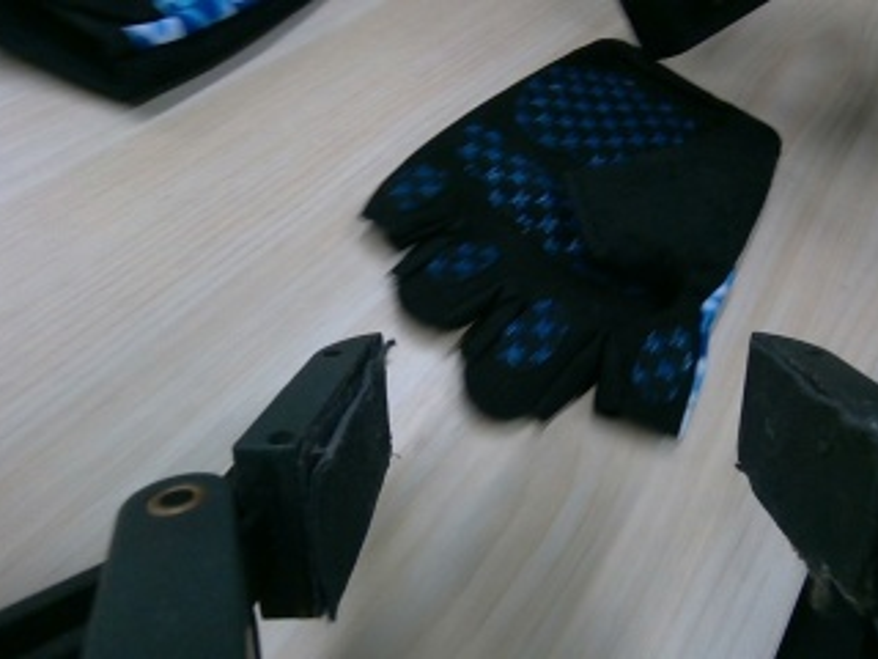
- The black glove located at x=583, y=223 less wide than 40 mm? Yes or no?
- No
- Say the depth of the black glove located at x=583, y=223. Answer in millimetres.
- ~149 mm
